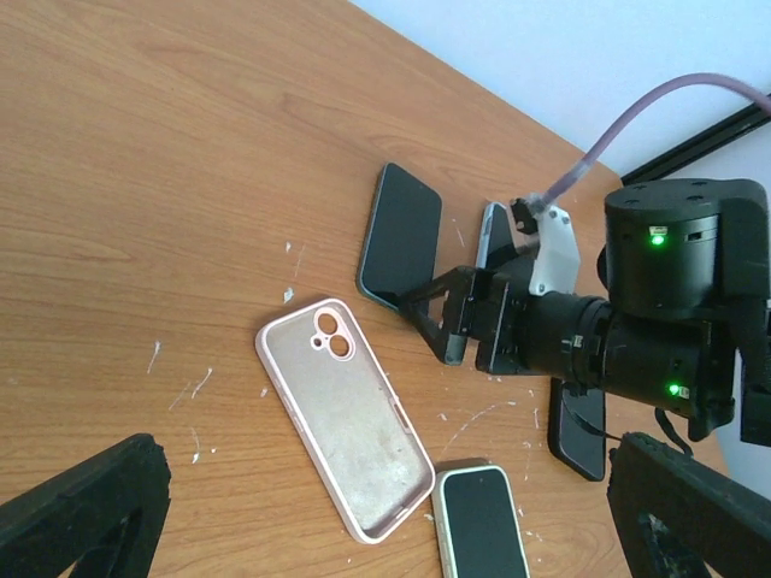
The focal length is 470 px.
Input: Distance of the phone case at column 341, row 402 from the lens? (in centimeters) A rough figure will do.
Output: 32 cm.
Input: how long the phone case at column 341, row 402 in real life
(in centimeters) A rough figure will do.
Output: 15 cm.
